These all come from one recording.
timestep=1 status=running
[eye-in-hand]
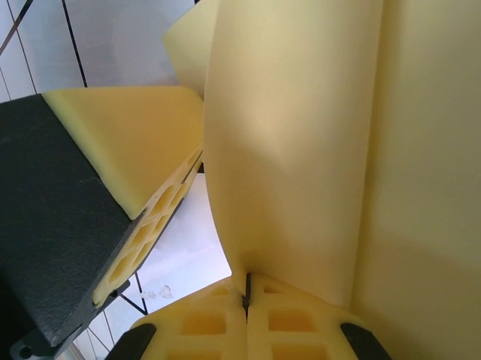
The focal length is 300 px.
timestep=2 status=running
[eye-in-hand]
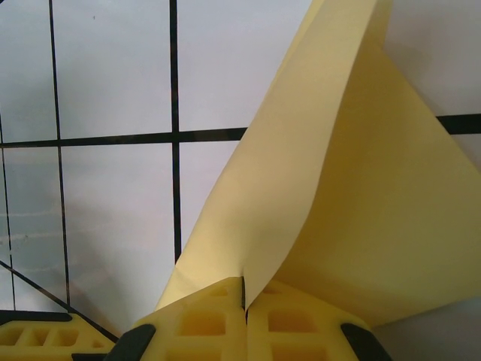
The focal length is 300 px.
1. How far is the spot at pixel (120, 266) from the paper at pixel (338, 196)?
0.113 m
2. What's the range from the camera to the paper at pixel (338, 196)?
0.073 m
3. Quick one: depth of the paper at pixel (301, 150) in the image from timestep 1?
0.073 m
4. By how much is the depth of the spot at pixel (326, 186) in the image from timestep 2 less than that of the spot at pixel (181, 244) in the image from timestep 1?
0.057 m
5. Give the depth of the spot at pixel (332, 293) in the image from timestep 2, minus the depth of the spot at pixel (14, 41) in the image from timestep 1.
-0.147 m
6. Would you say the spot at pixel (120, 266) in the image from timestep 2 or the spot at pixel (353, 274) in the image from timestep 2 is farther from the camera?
the spot at pixel (120, 266) in the image from timestep 2
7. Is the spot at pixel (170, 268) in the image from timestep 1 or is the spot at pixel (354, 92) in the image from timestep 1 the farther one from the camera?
the spot at pixel (170, 268) in the image from timestep 1
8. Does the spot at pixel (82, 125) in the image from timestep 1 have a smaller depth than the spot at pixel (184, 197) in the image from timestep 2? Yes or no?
yes
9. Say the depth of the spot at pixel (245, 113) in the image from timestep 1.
0.081 m
